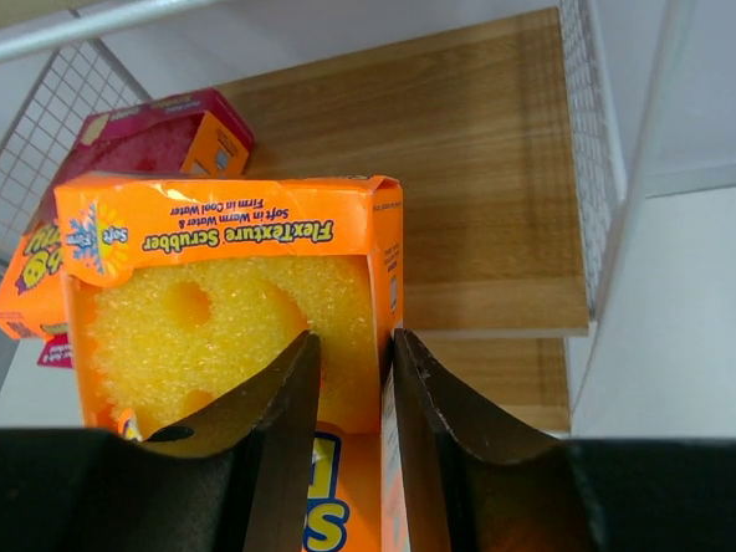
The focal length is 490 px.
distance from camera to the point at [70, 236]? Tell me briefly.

The range from the camera to the point at [70, 236] is 14.4 centimeters.

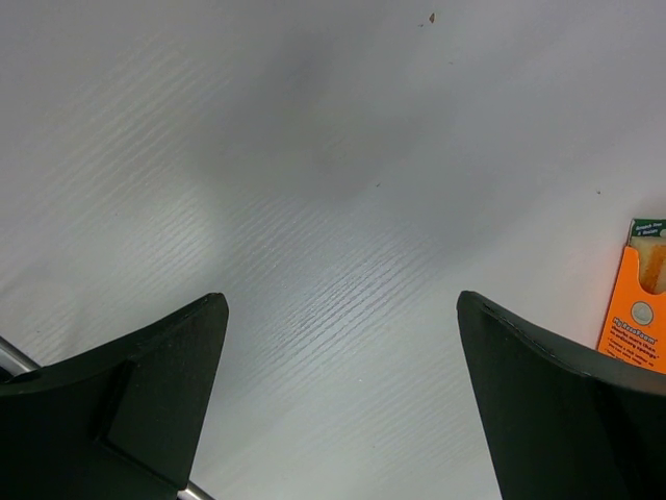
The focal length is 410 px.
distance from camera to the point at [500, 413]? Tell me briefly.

The range from the camera to the point at [500, 413] is 11.0 centimeters.

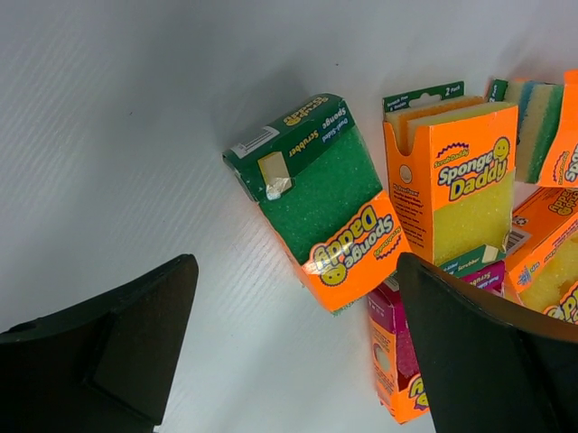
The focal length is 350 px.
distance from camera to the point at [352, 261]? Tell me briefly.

The range from the camera to the point at [352, 261] is 21.9 centimeters.

